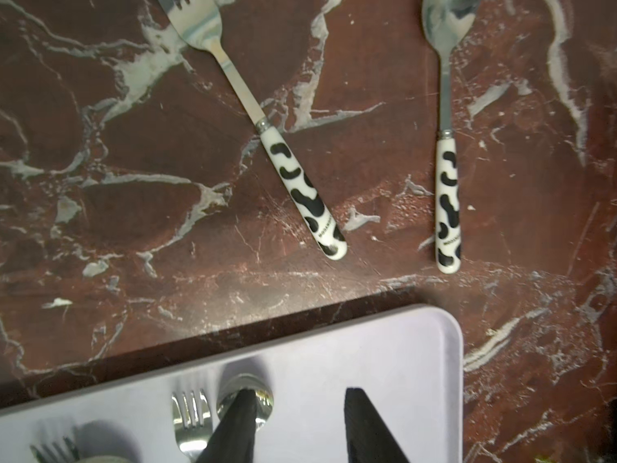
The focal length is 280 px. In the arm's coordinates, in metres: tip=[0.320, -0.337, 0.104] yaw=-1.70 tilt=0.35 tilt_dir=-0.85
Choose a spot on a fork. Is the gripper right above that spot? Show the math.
Fork: pixel (195, 17)
Spot straight below the gripper: (268, 299)
Offset right in the picture ≈ -0.033 m
Offset up in the picture ≈ 0.145 m
Picture right, in the arm's axes = (cos(yaw), sin(yaw)) = (cos(-1.70), sin(-1.70)) = (-0.129, -0.992)
Picture up, in the arm's axes = (-sin(yaw), cos(yaw)) = (0.992, -0.129)
Move = offset right * picture right + offset up * picture up = -0.033 * (-0.129, -0.992) + 0.145 * (0.992, -0.129) = (0.148, 0.014) m
New position = tip + move = (0.320, -0.337) + (0.148, 0.014) = (0.468, -0.323) m
Distance to move = sqrt(0.148^2 + 0.014^2) = 0.149 m
Lined up (within 0.02 m)? 0.149 >= 0.02, so no
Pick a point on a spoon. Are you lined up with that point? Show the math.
Spoon: pixel (448, 16)
Spot straight below the gripper: (268, 299)
Offset right in the picture ≈ 0.101 m
Offset up in the picture ≈ 0.152 m
Picture right, in the arm's axes = (cos(yaw), sin(yaw)) = (cos(-1.70), sin(-1.70)) = (-0.129, -0.992)
Picture up, in the arm's axes = (-sin(yaw), cos(yaw)) = (0.992, -0.129)
Move = offset right * picture right + offset up * picture up = 0.101 * (-0.129, -0.992) + 0.152 * (0.992, -0.129) = (0.138, -0.120) m
New position = tip + move = (0.320, -0.337) + (0.138, -0.120) = (0.458, -0.457) m
Distance to move = sqrt(0.138^2 + (-0.120)^2) = 0.183 m
Lined up (within 0.02 m)? 0.183 >= 0.02, so no
